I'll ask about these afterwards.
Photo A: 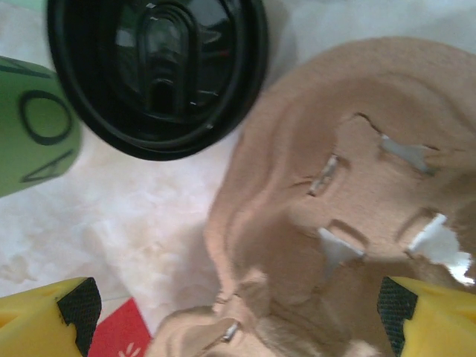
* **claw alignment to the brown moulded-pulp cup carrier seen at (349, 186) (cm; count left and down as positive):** -5, -2
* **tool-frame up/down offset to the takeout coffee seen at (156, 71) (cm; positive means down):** -6
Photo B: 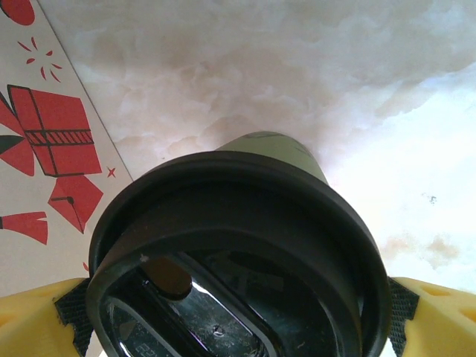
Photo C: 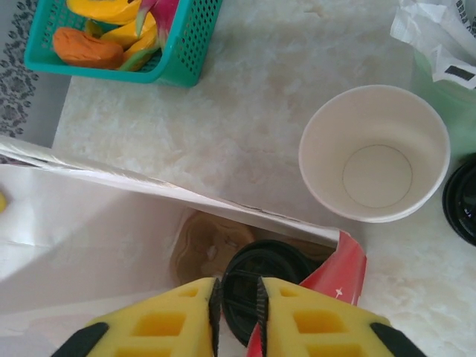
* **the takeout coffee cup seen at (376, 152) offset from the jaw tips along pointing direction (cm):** 19
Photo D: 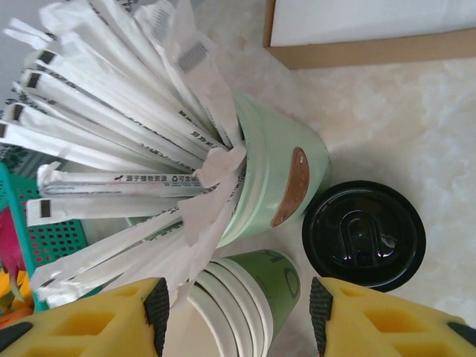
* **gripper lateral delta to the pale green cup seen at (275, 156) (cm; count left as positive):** -2
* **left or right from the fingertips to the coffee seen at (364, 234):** right
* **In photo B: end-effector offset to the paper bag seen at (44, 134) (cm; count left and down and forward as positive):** +10, -3, +7
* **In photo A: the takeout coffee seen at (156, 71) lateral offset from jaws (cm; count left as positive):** +4
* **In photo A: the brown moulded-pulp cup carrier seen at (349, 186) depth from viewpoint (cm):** 13
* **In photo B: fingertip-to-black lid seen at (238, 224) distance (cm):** 4
